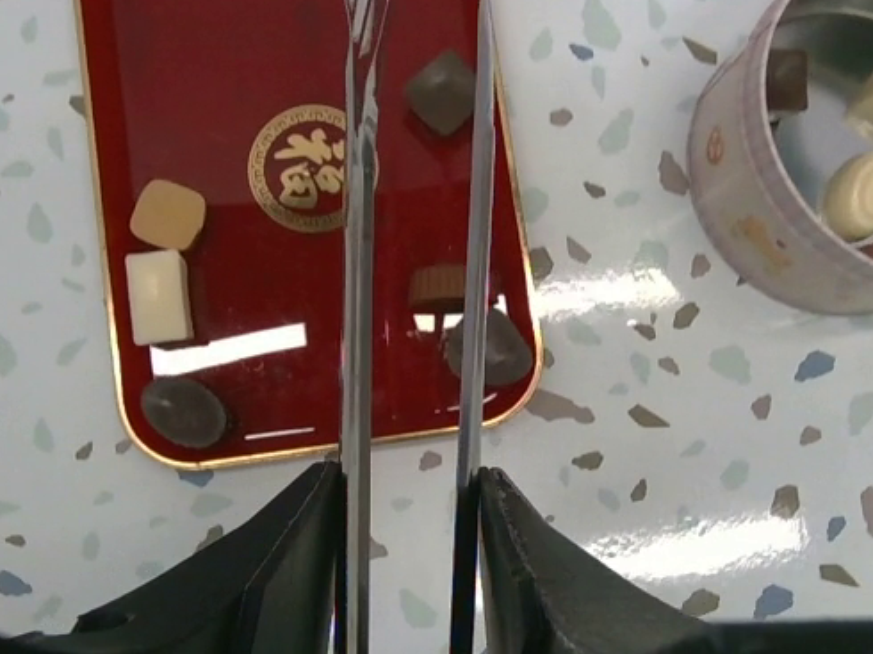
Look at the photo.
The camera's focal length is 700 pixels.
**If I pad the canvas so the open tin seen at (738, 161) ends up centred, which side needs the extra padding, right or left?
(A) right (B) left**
(A)

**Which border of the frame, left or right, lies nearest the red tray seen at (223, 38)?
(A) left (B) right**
(A)

